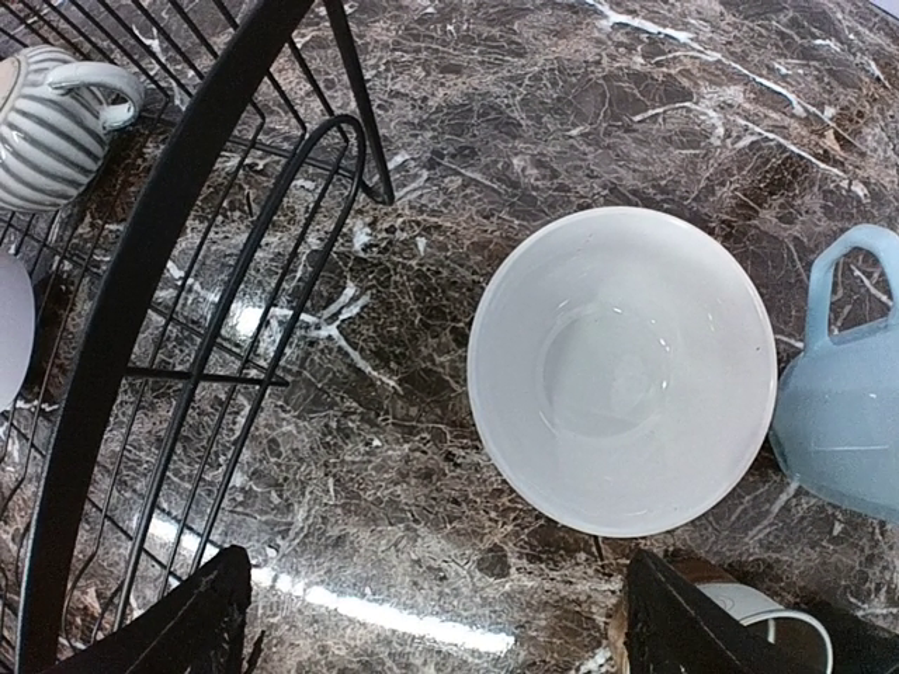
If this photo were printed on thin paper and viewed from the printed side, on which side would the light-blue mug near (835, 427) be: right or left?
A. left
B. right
B
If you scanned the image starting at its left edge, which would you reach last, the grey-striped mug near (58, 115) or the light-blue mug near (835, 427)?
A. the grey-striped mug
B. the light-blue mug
B
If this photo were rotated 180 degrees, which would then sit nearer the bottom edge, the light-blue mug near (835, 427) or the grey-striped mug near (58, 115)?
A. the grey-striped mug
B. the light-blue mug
A
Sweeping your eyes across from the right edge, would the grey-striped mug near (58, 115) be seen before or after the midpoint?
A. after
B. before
A
